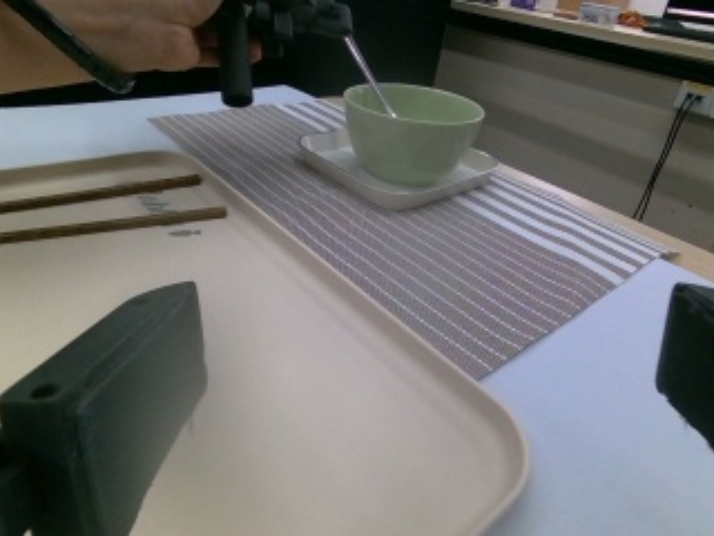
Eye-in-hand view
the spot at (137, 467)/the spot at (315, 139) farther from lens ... spot at (315, 139)
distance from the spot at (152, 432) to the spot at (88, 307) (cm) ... 21.6
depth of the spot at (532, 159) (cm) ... 150.1
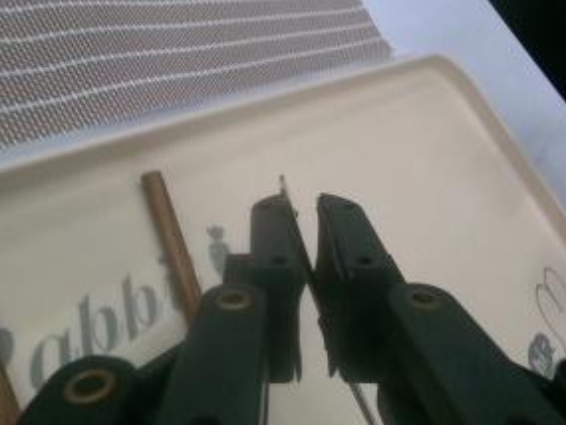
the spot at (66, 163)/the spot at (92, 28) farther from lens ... spot at (92, 28)
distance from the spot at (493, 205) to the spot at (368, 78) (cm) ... 11.8
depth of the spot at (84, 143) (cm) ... 12.5
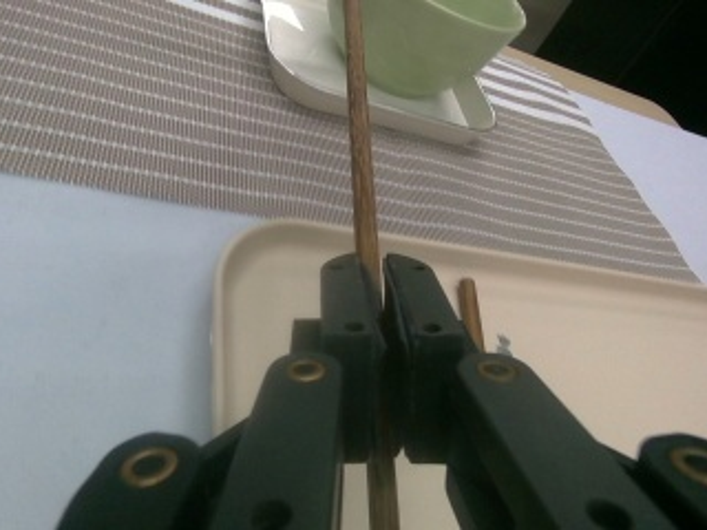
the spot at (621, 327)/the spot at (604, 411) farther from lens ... spot at (621, 327)
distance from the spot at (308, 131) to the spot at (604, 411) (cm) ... 19.2
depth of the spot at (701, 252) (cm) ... 36.4
